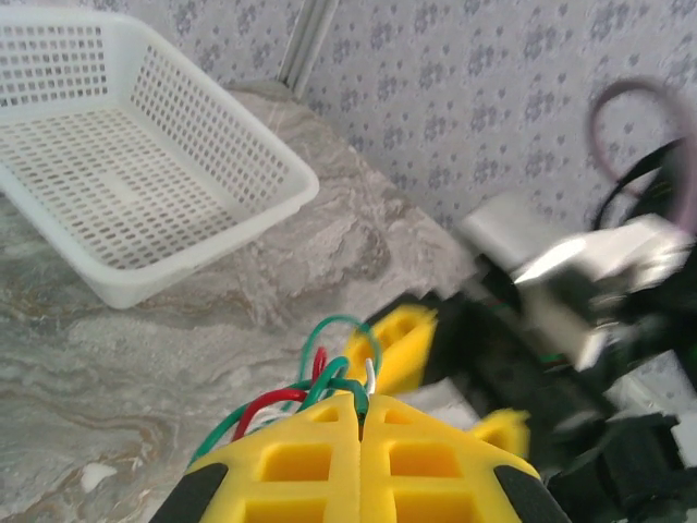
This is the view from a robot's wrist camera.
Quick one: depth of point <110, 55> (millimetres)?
522 mm
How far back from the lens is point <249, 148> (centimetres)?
49.9 cm
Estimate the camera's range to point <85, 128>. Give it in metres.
0.506 m
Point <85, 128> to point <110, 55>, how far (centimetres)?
9.9 cm
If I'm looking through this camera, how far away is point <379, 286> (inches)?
22.4 in
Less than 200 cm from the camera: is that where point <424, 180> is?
yes
